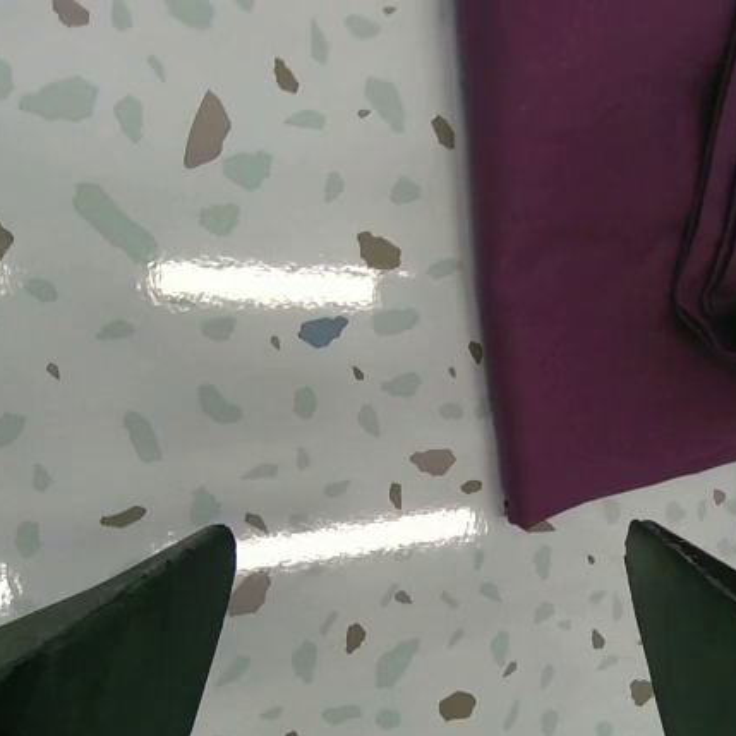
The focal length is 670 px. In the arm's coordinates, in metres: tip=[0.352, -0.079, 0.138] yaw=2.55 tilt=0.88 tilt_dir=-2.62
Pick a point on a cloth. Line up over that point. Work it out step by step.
Cloth: at (680, 153)
Going straight down, the gripper lands at: (291, 458)
Error right in the picture ~ 0.169 m
Error up in the picture ~ 0.133 m
Picture right, in the arm's axes = (cos(yaw), sin(yaw)) = (cos(2.55), sin(2.55)) = (-0.830, 0.558)
Picture up, in the arm's axes = (-sin(yaw), cos(yaw)) = (-0.558, -0.830)
Move = error right * picture right + error up * picture up = 0.169 * (-0.830, 0.558) + 0.133 * (-0.558, -0.830) = (-0.214, -0.016) m
Goal = tip + move = (0.352, -0.079) + (-0.214, -0.016) = (0.138, -0.095) m
Length of the move = sqrt((-0.214)**2 + (-0.016)**2) = 0.215 m
Lined up before the move (within 0.02 m)? 0.215 >= 0.02, so no
